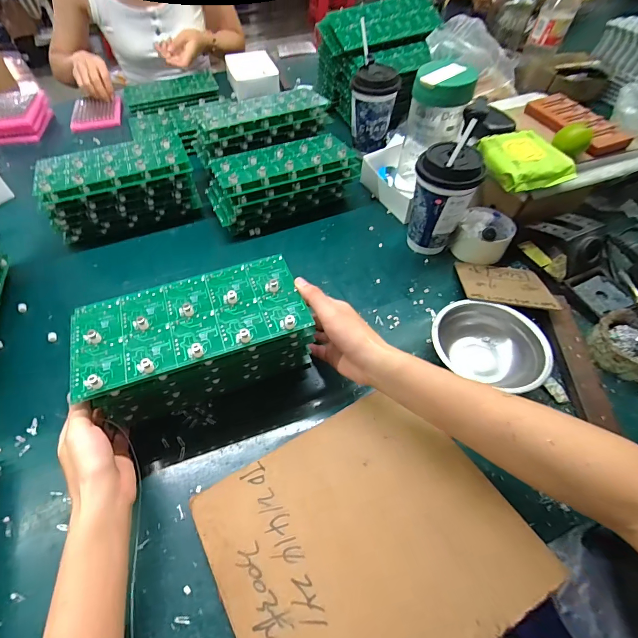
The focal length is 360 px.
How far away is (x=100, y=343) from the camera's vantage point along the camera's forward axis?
332 mm

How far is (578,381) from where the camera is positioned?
1.444 feet

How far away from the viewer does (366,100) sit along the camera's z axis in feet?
2.217

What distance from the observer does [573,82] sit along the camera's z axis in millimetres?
951

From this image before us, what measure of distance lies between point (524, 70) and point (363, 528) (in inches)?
45.64

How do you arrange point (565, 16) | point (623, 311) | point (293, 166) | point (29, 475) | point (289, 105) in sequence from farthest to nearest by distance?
point (565, 16) → point (289, 105) → point (293, 166) → point (623, 311) → point (29, 475)

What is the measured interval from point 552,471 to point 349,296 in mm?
315

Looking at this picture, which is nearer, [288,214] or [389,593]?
[389,593]

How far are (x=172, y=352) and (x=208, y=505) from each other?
0.152 m

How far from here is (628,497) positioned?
0.263 metres

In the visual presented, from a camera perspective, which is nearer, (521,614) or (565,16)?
(521,614)

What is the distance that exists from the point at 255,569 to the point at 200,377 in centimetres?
18.5

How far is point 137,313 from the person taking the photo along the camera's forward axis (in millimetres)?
356

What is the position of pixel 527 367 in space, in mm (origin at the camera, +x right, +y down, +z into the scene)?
(245, 57, 444)

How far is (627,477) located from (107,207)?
0.693 metres

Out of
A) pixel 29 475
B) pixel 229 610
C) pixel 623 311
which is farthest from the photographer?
pixel 623 311

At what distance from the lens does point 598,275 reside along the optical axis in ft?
1.852

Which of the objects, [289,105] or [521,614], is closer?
[521,614]

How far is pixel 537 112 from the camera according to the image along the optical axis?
0.641 meters

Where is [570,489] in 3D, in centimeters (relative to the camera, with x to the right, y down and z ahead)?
(18.9, 12.9, 28.8)

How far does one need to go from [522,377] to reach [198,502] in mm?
384

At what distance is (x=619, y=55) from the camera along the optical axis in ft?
3.315

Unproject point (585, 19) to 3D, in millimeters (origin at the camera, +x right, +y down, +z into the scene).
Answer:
(1128, -1278, 1586)
